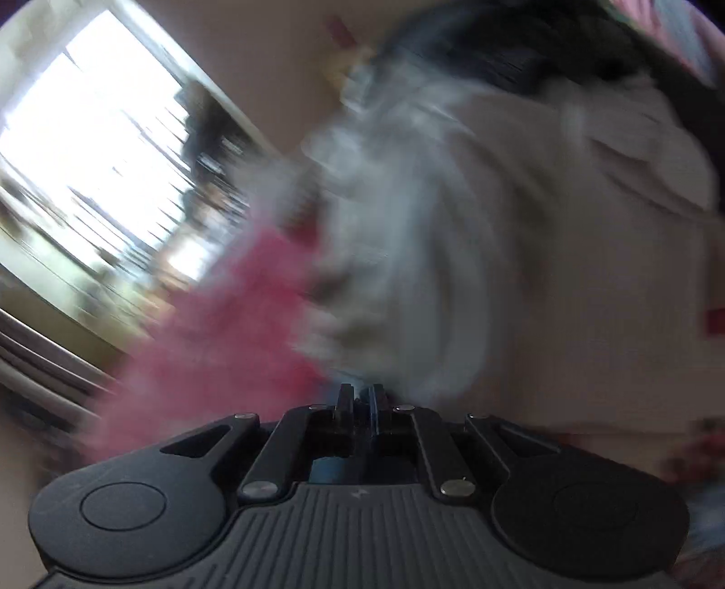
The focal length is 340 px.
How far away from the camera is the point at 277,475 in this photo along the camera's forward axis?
6.0 centimetres

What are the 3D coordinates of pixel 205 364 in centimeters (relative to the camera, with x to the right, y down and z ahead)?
(-22.9, 7.4, 44.7)

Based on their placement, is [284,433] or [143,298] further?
[143,298]

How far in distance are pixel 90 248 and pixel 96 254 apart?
0.069m

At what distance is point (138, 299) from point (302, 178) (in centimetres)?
220.3

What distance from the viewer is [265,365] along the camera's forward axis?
14.66 inches

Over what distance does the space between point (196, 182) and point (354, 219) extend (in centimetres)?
187.0

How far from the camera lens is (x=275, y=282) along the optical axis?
1.463 ft

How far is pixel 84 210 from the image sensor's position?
5.739 ft

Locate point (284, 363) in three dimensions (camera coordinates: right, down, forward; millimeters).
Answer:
(-86, 54, 356)

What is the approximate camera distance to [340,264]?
28.1 cm

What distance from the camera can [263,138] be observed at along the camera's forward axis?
1.284m

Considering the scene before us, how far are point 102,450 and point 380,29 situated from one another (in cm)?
152.3

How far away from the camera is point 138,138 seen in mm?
1720

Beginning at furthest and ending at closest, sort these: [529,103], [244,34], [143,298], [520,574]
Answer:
[143,298] → [244,34] → [529,103] → [520,574]

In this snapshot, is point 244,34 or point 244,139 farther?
point 244,139

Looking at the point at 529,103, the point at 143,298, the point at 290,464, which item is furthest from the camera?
the point at 143,298

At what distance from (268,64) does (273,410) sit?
53.75 inches

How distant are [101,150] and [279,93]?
160.1cm

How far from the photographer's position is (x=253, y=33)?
0.950 metres

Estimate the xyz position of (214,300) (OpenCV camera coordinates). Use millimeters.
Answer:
(-250, -21, 525)

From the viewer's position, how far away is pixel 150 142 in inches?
69.33
